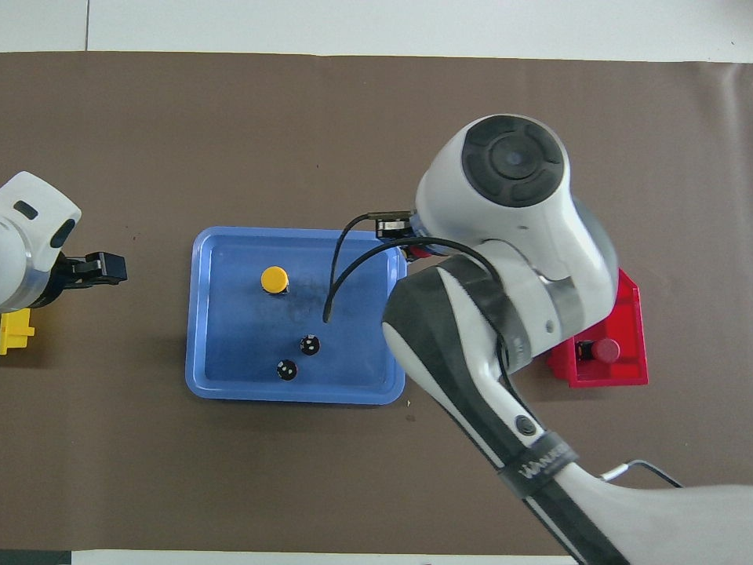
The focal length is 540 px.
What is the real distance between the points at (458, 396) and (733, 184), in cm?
81.3
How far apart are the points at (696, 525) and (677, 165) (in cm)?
76.7
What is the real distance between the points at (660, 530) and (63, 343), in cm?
79.6
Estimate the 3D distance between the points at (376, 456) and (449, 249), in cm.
44.6
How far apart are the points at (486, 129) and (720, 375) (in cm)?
74.9
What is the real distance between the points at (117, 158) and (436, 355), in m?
0.696
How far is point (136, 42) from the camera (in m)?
0.905
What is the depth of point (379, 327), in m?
0.848
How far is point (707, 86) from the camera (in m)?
0.889
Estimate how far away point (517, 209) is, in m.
0.354
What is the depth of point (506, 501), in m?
0.817
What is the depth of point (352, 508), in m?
0.817
